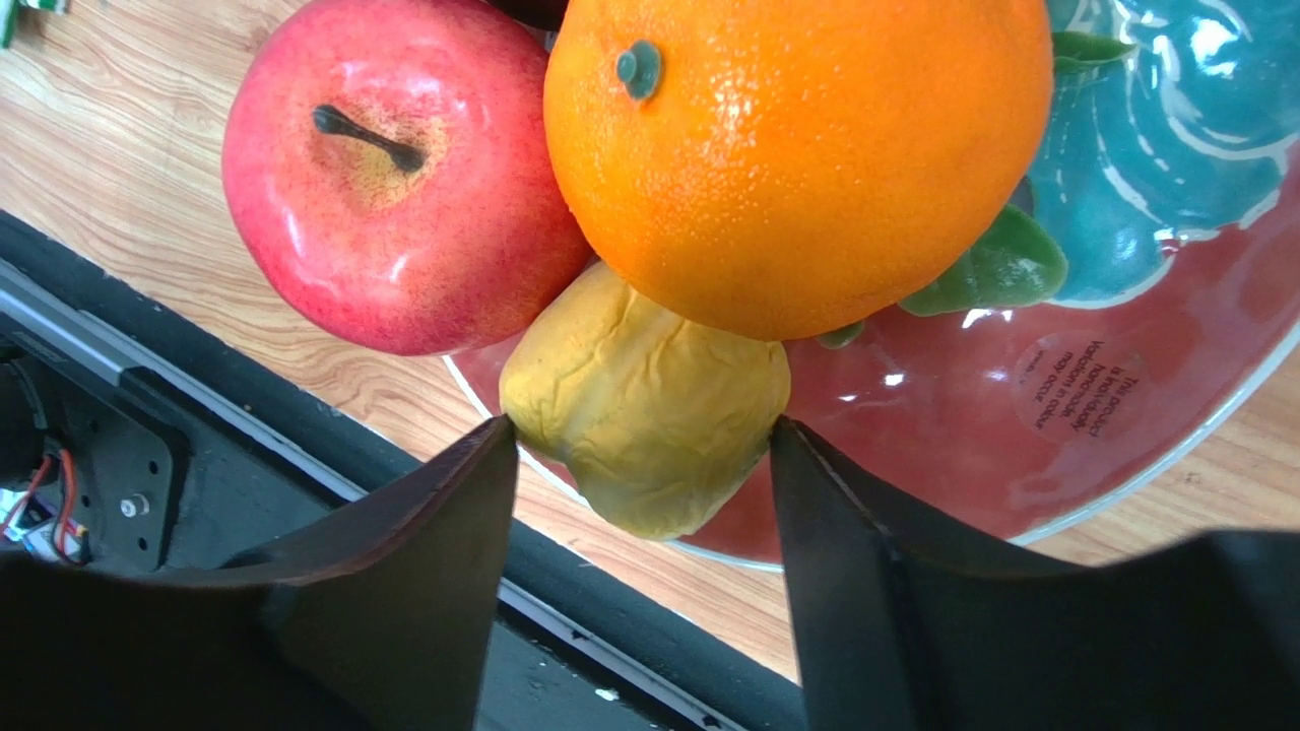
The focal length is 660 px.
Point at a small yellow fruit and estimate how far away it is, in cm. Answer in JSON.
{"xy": [648, 396], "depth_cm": 12.5}
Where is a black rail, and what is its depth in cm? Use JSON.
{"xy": [184, 411], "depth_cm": 28.4}
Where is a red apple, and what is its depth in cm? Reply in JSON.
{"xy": [390, 184], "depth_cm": 12.2}
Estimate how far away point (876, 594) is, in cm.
8.0
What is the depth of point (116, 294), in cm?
31.0
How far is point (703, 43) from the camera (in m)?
0.079
